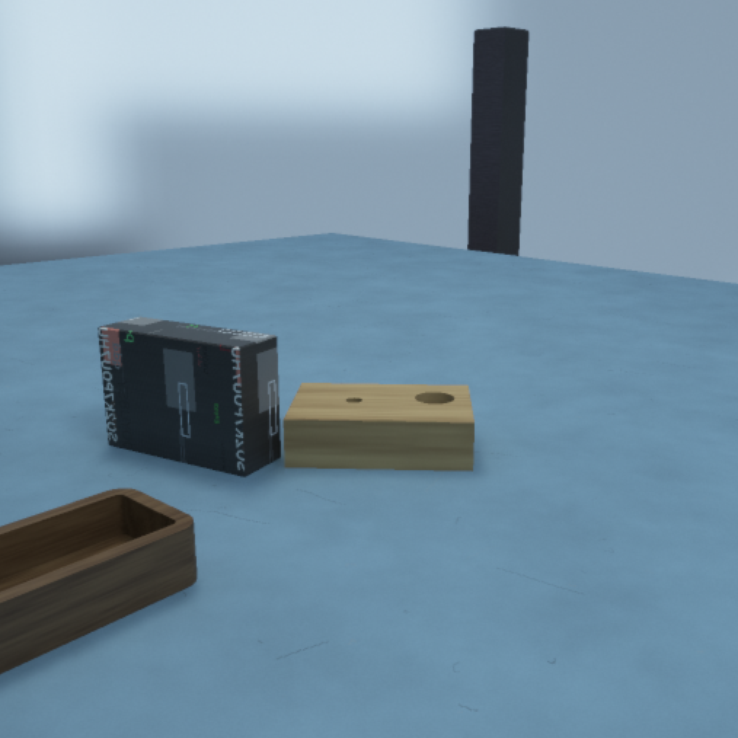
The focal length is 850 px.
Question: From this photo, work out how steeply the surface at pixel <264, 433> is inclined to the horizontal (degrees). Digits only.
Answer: 90

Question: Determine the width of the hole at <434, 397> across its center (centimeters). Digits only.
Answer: 2

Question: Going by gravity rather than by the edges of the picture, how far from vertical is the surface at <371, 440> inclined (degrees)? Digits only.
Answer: 0

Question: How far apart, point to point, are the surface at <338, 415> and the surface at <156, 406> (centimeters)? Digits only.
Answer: 10

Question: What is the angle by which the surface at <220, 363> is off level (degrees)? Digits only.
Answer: 90

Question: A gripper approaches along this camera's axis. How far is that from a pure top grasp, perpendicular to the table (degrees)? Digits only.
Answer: 75

